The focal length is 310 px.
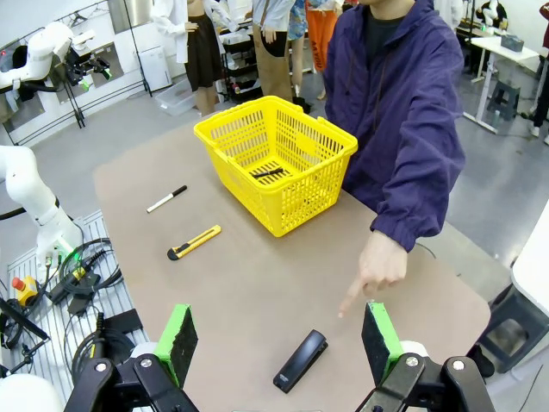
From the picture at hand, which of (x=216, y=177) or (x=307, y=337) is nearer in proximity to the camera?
(x=307, y=337)

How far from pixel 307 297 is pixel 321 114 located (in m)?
2.662

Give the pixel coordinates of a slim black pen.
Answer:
[271,172]

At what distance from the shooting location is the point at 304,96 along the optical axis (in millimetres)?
3321

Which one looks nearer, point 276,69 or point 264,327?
point 264,327

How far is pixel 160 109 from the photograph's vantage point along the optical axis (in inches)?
136.51

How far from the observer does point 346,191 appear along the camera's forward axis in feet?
2.863

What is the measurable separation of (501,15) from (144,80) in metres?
4.909

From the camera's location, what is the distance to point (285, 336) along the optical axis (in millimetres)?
550

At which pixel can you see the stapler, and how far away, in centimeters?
[301, 359], 47.2 centimeters

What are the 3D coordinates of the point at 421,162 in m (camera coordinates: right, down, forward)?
(0.251, -0.075, 0.491)

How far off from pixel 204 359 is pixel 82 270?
1.923 feet

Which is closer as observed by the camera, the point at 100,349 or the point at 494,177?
the point at 100,349

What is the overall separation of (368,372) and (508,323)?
1363 mm

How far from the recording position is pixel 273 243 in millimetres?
716

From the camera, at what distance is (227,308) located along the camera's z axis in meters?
0.605

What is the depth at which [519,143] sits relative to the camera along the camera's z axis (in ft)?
8.141

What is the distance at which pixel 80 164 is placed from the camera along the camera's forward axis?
9.304 ft

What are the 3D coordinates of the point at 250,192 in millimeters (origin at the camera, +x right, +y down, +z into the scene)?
(-52, -29, 670)
